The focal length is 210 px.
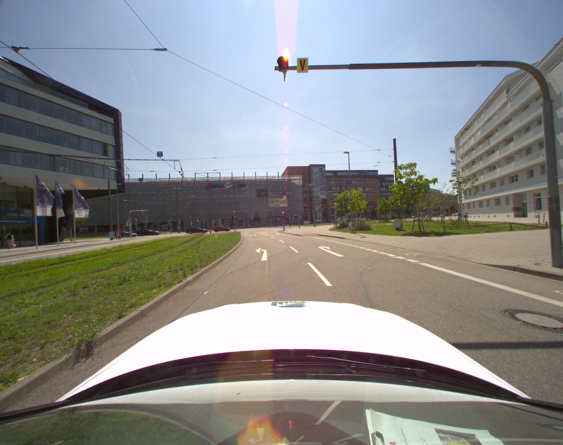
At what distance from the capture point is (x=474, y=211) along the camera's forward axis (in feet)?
158

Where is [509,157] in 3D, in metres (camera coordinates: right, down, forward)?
(35.01, -9.88, 32.96)

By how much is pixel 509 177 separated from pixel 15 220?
229ft

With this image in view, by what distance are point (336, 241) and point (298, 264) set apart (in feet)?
32.4

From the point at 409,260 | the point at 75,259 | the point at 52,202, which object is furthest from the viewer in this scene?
the point at 52,202

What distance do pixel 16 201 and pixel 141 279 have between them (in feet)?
136

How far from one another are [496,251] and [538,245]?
192 centimetres

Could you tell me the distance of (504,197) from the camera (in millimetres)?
35514

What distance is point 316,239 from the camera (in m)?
18.7

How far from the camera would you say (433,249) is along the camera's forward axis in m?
9.57

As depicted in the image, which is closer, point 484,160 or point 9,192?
point 9,192

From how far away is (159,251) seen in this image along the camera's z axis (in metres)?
13.2

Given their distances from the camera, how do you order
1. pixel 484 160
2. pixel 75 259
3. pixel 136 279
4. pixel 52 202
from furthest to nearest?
pixel 484 160 > pixel 52 202 > pixel 75 259 > pixel 136 279

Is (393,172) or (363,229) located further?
(363,229)

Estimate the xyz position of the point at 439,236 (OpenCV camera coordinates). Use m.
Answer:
(10.07, 1.02, 13.81)

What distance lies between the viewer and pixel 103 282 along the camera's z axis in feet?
19.9

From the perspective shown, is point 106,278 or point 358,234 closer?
point 106,278

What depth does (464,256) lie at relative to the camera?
7.87m

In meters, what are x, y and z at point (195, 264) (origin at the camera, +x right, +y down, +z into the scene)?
(-3.13, 1.47, 7.36)

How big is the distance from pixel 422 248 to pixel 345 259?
4.48 m

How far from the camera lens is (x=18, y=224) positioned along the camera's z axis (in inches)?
1080

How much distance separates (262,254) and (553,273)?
30.5ft

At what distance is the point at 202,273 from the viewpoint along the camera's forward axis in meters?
6.47
